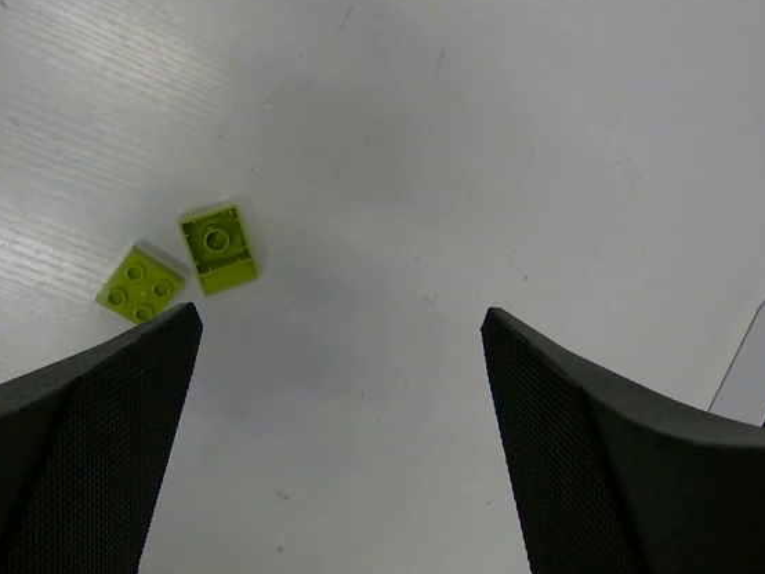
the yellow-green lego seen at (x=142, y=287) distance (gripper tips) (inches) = 6.7
